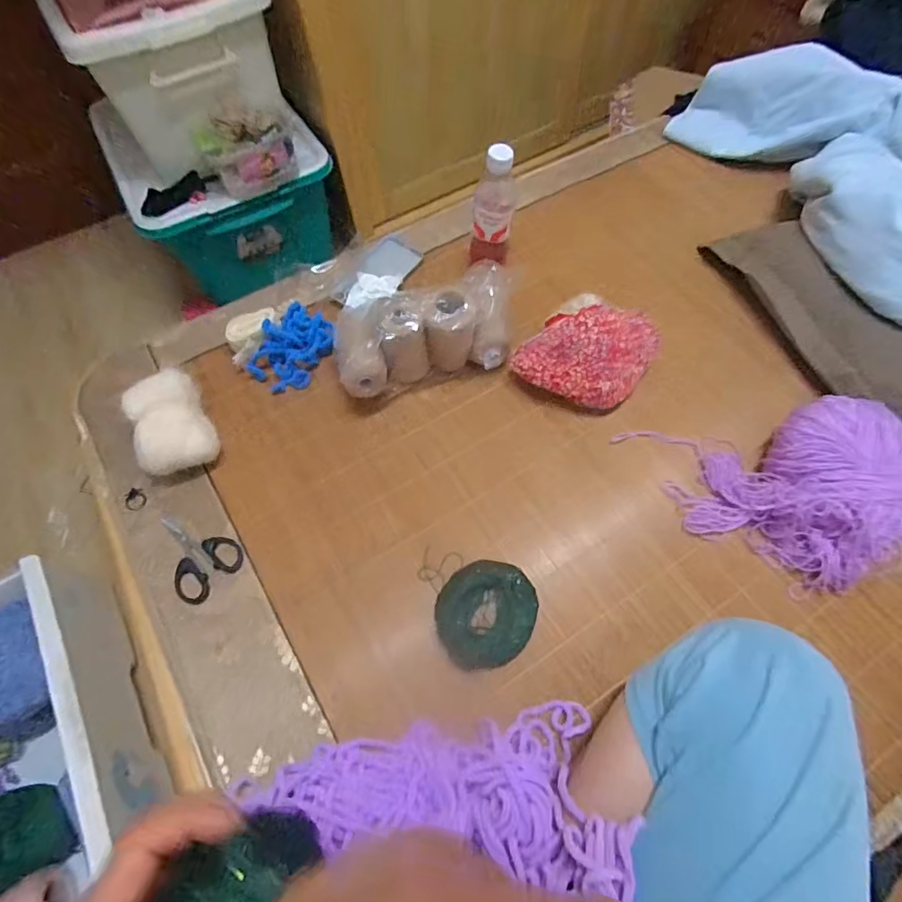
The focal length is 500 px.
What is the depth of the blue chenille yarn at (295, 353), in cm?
68.3
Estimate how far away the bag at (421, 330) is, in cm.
63.7
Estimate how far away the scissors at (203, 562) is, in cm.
57.1
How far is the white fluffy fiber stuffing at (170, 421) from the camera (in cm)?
59.4
